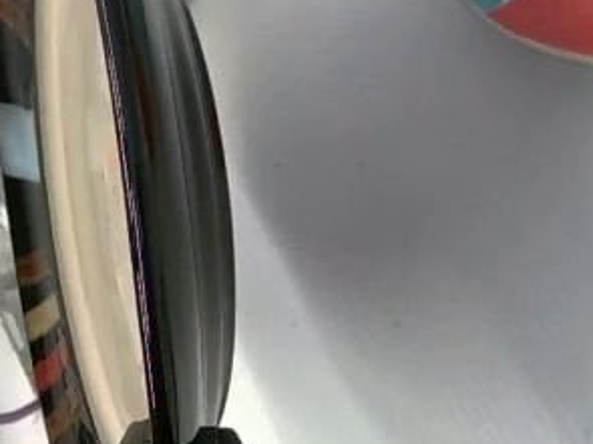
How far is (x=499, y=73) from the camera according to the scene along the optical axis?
268mm

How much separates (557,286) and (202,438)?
0.542 feet

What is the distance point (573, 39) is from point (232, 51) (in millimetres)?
165

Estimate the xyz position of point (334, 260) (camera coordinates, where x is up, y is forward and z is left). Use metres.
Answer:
(-0.016, 0.326, -0.015)

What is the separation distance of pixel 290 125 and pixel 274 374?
0.11 metres

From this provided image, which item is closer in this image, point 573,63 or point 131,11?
point 131,11

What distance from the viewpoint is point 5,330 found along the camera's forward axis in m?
0.57

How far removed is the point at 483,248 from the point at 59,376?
15.3 centimetres

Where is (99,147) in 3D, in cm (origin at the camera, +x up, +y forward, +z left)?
(2.3, 24.3, 6.1)

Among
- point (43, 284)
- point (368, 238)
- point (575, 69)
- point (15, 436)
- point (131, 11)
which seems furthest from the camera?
point (15, 436)

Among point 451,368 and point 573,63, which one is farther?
point 451,368

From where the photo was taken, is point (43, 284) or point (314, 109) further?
point (314, 109)

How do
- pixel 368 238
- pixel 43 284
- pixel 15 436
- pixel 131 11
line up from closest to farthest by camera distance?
pixel 131 11 → pixel 43 284 → pixel 368 238 → pixel 15 436

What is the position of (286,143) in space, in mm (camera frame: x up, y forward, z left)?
(32, 338, 5)

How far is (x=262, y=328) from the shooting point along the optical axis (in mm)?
362

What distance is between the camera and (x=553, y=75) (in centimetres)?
25.5

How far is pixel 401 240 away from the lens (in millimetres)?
302

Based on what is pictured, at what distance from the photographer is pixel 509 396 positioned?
276 mm

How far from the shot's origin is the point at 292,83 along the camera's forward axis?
0.33 m

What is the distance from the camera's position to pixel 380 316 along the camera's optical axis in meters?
0.31

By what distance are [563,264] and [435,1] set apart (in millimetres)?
97

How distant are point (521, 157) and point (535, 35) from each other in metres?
0.04

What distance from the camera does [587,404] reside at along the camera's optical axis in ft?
0.84
